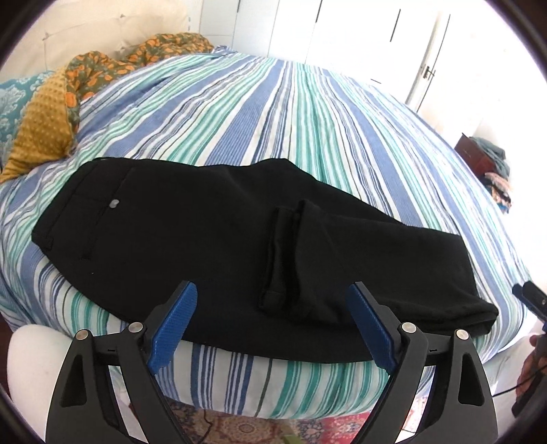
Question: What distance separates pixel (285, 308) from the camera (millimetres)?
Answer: 160 millimetres

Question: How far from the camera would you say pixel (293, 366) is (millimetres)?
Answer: 135 millimetres

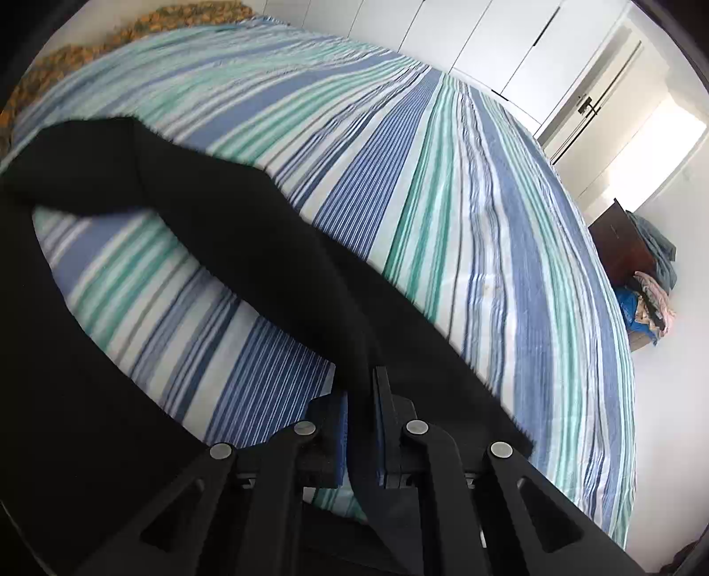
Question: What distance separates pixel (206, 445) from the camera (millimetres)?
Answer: 107 millimetres

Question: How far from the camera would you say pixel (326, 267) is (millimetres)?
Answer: 158 millimetres

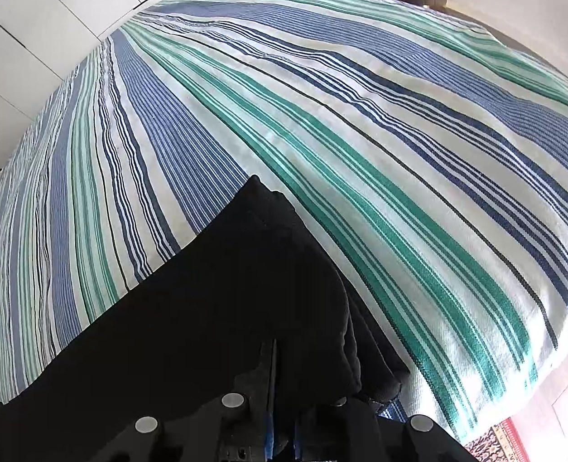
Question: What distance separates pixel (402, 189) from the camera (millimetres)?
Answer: 150 millimetres

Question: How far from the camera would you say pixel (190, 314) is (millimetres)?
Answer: 152 millimetres

